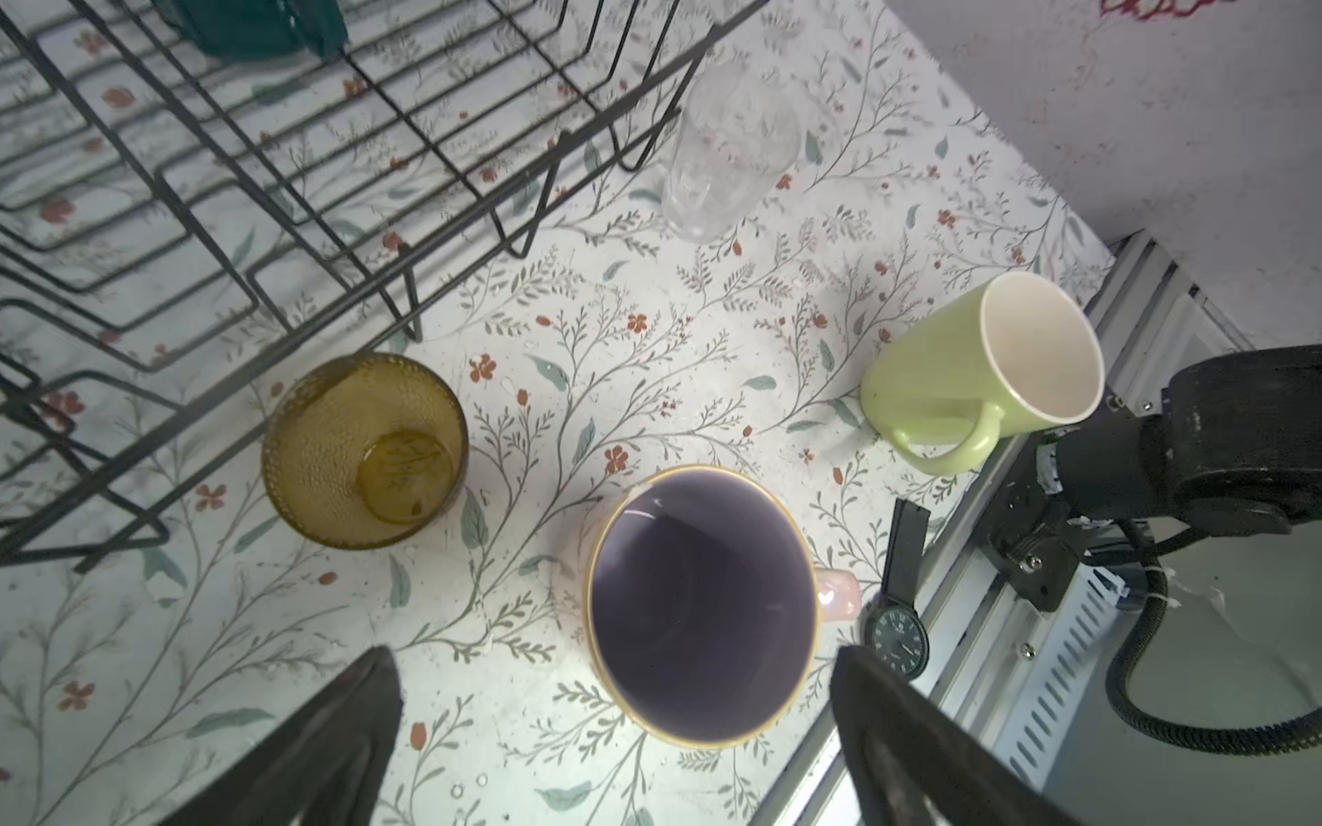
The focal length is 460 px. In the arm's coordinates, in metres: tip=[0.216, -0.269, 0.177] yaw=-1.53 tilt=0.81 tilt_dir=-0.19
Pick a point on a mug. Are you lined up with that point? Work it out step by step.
Mug: pixel (993, 368)
Where the gripper would land if it went straight down: (586, 632)
Error right in the picture ≈ 0.212 m
Error up in the picture ≈ 0.110 m
Picture right, in the arm's axes = (cos(yaw), sin(yaw)) = (cos(-1.53), sin(-1.53)) = (0.041, -0.999)
Picture up, in the arm's axes = (-sin(yaw), cos(yaw)) = (0.999, 0.041)
Move = error right × picture right + error up × picture up = 0.212 × (0.041, -0.999) + 0.110 × (0.999, 0.041) = (0.119, -0.207) m
Goal = tip + move = (0.216, -0.269) + (0.119, -0.207) = (0.335, -0.476) m
Length of the move = √(0.119² + (-0.207)²) = 0.239 m
Lined up (within 0.02 m)? 0.239 ≥ 0.02, so no
